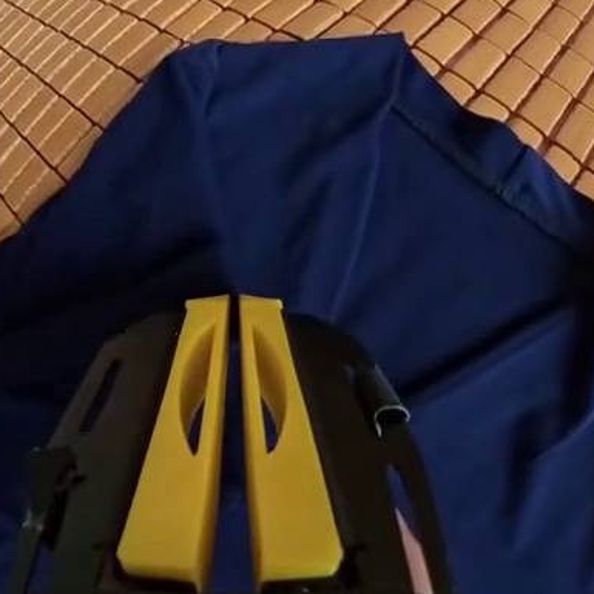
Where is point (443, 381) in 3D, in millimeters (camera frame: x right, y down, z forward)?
(74, 42, 210)

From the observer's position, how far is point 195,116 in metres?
0.249

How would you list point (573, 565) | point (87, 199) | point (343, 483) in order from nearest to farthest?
point (343, 483)
point (573, 565)
point (87, 199)

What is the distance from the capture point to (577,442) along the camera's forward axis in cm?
19.5

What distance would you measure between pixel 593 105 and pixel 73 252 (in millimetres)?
357

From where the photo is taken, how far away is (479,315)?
0.218 m

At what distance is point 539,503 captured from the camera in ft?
0.637

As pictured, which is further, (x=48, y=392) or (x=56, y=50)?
(x=56, y=50)

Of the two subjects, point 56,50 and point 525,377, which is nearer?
point 525,377

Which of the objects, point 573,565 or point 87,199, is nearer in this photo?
point 573,565

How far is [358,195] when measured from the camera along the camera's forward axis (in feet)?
0.782

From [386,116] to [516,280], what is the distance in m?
0.120

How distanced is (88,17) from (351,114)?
0.261m

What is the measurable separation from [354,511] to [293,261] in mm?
177

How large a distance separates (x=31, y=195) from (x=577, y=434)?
37.5 centimetres

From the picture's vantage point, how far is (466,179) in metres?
0.234

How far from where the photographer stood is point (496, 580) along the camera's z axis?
189 millimetres

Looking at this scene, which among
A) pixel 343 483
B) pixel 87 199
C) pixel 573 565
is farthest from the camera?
pixel 87 199

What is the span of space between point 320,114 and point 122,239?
14.2 centimetres

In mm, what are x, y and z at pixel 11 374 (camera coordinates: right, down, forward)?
(-175, 48, 227)

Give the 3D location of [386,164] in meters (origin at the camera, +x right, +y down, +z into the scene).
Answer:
(0.053, -0.075, 0.241)

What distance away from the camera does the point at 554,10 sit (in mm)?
267

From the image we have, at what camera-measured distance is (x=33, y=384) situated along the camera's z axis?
0.741 feet
